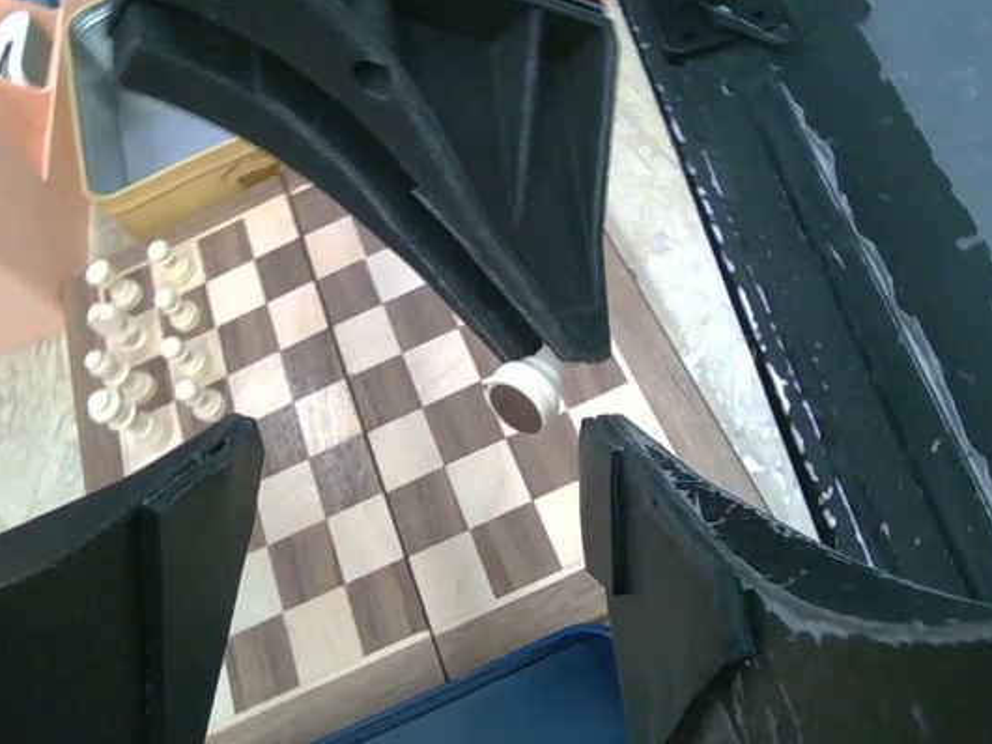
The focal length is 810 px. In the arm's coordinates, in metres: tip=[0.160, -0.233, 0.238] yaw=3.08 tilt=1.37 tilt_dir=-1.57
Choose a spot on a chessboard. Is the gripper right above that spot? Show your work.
Chessboard: at (411, 574)
Where the gripper would land: (597, 623)
Offset right in the picture ~ -0.073 m
Offset up in the picture ~ 0.019 m
Picture right, in the arm's axes = (cos(yaw), sin(yaw)) = (cos(3.08), sin(3.08)) = (-0.998, 0.062)
Picture up, in the arm's axes = (-sin(yaw), cos(yaw)) = (-0.062, -0.998)
Move = offset right * picture right + offset up * picture up = -0.073 * (-0.998, 0.062) + 0.019 * (-0.062, -0.998) = (0.072, -0.023) m
Goal = tip + move = (0.160, -0.233) + (0.072, -0.023) = (0.232, -0.256) m
Length of the move = sqrt(0.072**2 + (-0.023)**2) = 0.076 m
Lined up (within 0.02 m)? 0.076 >= 0.02, so no
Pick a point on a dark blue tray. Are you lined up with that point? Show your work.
Dark blue tray: at (538, 698)
Where the gripper would land: (597, 623)
Offset right in the picture ~ -0.025 m
Offset up in the picture ~ -0.028 m
Picture right, in the arm's axes = (cos(yaw), sin(yaw)) = (cos(3.08), sin(3.08)) = (-0.998, 0.062)
Picture up, in the arm's axes = (-sin(yaw), cos(yaw)) = (-0.062, -0.998)
Move = offset right * picture right + offset up * picture up = -0.025 * (-0.998, 0.062) + (-0.028) * (-0.062, -0.998) = (0.027, 0.026) m
Goal = tip + move = (0.160, -0.233) + (0.027, 0.026) = (0.187, -0.207) m
Length of the move = sqrt(0.027**2 + 0.026**2) = 0.037 m
Lined up (within 0.02 m)? 0.037 >= 0.02, so no
